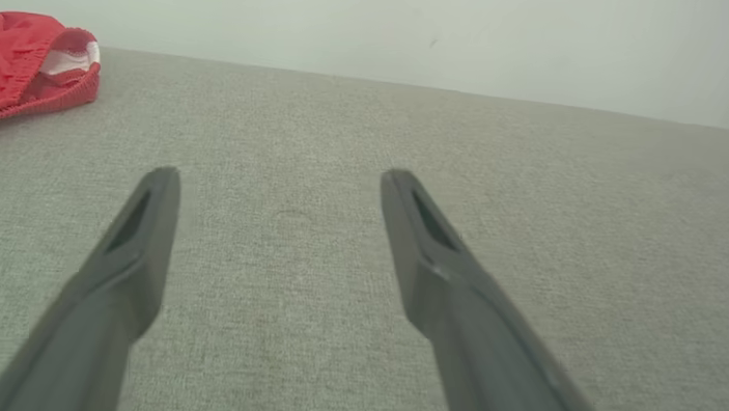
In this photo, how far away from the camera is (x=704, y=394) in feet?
0.85

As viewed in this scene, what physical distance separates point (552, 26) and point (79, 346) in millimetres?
733

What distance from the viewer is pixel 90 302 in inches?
2.66

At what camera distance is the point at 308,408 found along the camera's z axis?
0.20m

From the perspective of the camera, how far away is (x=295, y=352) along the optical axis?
8.50 inches

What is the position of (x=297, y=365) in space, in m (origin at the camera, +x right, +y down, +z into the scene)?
(-0.028, 0.067, 0.212)

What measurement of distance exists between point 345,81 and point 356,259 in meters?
0.25

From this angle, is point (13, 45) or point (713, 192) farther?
point (713, 192)

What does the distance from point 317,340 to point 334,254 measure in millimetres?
52

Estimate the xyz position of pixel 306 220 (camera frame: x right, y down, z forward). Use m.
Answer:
(-0.032, 0.008, 0.276)

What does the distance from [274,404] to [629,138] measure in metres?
0.41

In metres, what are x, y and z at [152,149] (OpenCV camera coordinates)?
(-0.131, -0.035, 0.295)

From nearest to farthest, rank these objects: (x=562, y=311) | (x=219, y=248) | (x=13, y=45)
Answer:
(x=219, y=248) → (x=562, y=311) → (x=13, y=45)

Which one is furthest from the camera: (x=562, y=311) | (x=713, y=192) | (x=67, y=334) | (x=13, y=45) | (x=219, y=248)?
(x=713, y=192)

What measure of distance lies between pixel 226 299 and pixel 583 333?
17.1 centimetres

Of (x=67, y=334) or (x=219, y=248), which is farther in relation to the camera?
(x=219, y=248)

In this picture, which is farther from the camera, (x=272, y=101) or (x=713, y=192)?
(x=713, y=192)

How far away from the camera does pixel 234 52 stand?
0.63 m

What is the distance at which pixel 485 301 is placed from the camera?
78 millimetres

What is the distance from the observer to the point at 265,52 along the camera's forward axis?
63.4cm

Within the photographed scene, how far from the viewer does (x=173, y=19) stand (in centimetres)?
58.5

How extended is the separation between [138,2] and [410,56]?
1.176 feet

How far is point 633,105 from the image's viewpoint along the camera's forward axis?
0.78m
